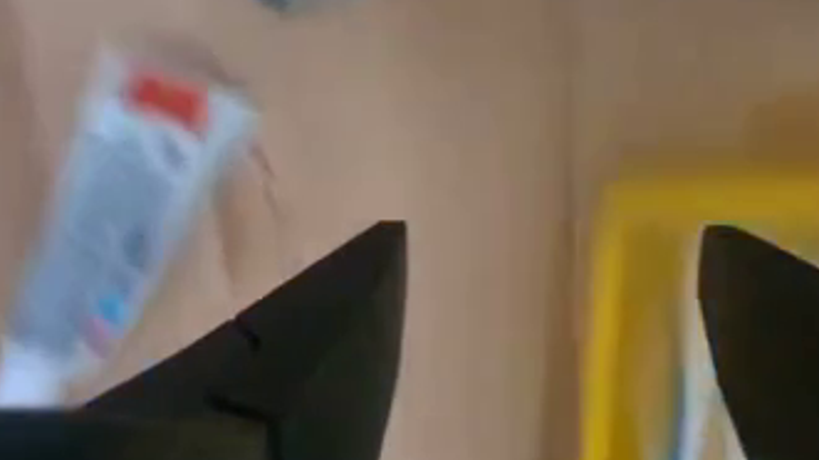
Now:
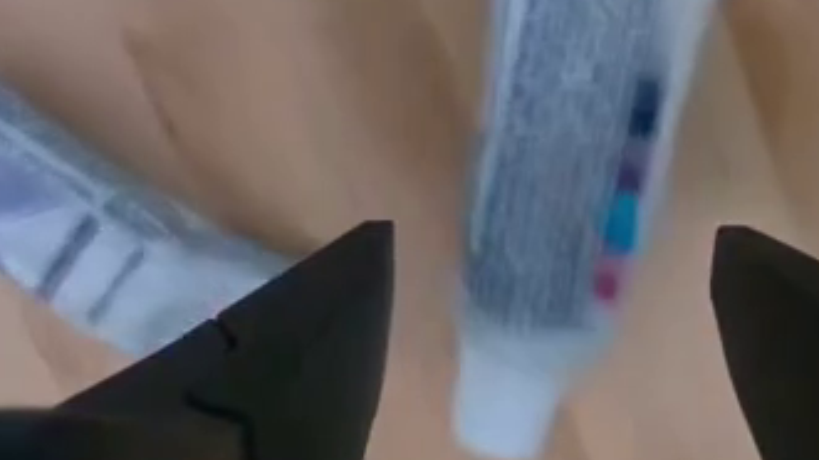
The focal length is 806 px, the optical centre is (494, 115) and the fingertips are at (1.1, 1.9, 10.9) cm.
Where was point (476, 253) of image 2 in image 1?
[18, 306]
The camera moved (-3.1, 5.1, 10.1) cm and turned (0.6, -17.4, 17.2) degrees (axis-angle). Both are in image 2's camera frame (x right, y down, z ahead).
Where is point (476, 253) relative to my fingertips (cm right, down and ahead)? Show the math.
Match in image 1: (18, 306)
Lens distortion: small
Without the rotation = (18, 306) rotated by (-0.6, 17.4, -17.2) degrees = (369, 379)
Disparity in y = 379 − 253 = 126 px
Pixels from centre = 379 − 115 = 264 px
Depth = (focal length × move down − pixels from centre × move ahead) / disparity = (806 × 5.1 − 264 × 10.1) / 126 = (4110.6 − 2666.4) / 126 = 1444.2 / 126 = 11.5 cm
Right of the camera = (x − centre x) × depth / focal length = (476 − 494) × 11.5 / 806 = -0.3 cm
Down from the camera = (y − centre y) × depth / focal length = (253 − 115) × 11.5 / 806 = 2.0 cm
From the fingertips = (right, down, depth) − fingertips = (-0.3, 2.0, 11.5) − (1.1, 1.9, 10.9) = (-1.4, 0.1, 0.6) cm
Is that point where the fingertips would close? yes
